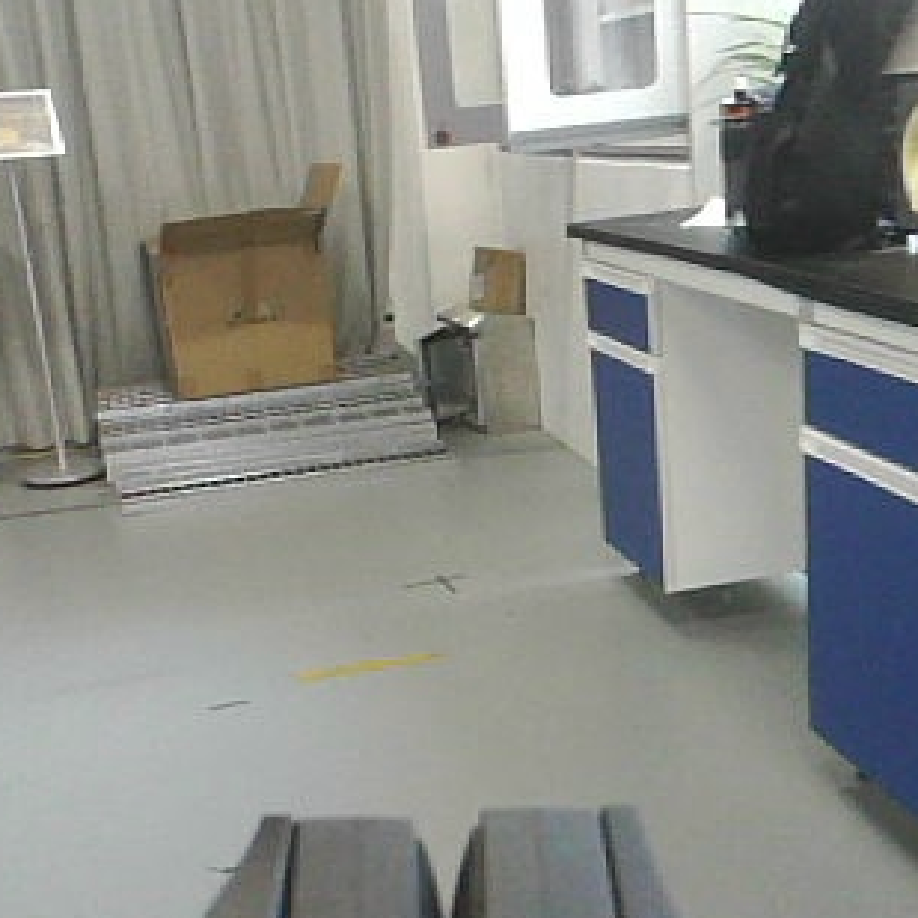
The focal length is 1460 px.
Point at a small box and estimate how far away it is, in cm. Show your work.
Position in the image: (245, 286)
Endpoints: (243, 215), (264, 386)
Size in pixels = sqrt((264 - 243)**2 + (386 - 215)**2) = 172 px
True size ~ 50.9 cm
Distance from the camera = focal length * true size / size in pixels = 1460 * 50.9 / 172 = 432.1 cm
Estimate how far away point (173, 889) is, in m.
2.031
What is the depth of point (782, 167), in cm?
206.1
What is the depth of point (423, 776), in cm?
229.8
